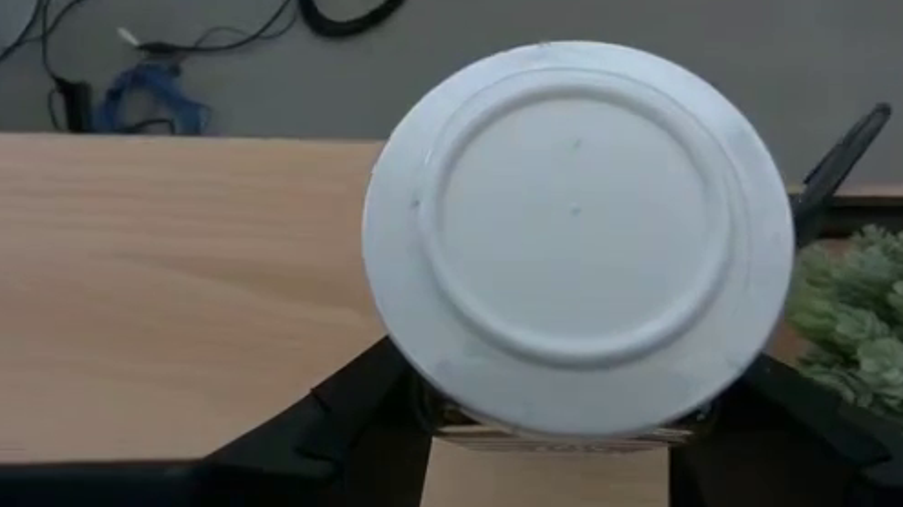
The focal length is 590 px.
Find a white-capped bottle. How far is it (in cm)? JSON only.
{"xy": [579, 212], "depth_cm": 6.3}
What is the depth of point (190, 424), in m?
0.192
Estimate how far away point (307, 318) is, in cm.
20.0
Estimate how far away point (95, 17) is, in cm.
151.7
